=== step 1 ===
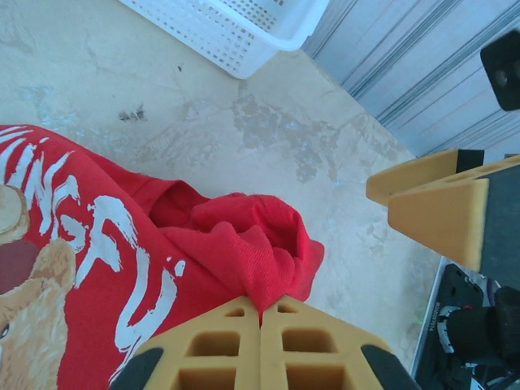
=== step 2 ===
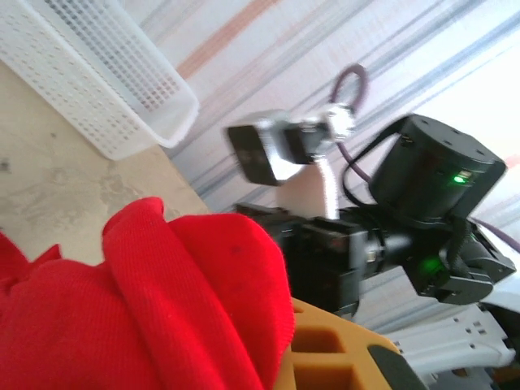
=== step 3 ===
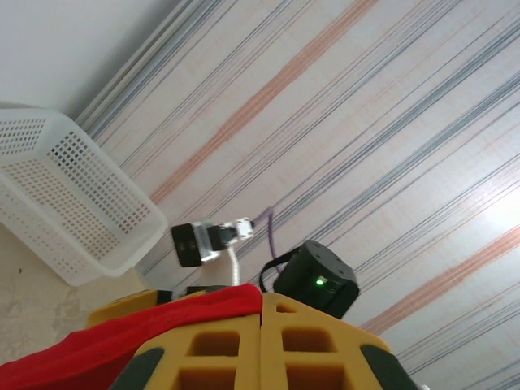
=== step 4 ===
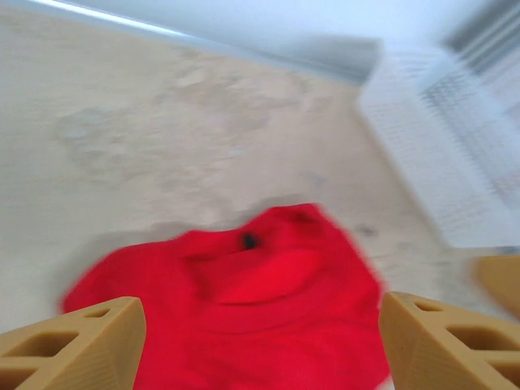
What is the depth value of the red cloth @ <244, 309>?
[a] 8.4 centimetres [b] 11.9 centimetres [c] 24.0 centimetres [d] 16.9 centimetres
c
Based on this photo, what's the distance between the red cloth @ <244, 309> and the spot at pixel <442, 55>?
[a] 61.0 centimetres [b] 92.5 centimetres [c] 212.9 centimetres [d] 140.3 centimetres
a
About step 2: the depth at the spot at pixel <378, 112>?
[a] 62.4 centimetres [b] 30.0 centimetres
a
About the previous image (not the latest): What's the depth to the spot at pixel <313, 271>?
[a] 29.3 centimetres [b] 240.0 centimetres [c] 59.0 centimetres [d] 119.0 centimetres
a
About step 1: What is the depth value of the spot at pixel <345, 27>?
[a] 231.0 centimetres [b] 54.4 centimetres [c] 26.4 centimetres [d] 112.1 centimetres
b
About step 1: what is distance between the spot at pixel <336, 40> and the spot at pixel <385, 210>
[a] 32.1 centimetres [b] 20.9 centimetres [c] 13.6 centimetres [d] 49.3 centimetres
a
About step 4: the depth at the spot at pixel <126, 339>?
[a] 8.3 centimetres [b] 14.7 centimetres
a
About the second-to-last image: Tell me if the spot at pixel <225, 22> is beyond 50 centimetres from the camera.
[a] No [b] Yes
b
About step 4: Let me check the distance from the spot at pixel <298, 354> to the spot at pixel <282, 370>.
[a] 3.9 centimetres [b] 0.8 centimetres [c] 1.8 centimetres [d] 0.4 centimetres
c
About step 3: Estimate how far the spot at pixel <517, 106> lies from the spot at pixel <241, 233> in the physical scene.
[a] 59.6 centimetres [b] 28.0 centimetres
a
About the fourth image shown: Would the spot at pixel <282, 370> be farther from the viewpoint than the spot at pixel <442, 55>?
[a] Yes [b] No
b
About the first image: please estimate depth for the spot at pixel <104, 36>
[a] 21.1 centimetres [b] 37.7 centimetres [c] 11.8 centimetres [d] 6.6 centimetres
b
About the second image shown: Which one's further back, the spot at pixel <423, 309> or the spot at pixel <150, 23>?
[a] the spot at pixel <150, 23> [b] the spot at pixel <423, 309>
b
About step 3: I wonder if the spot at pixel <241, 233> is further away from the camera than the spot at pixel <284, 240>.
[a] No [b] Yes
a
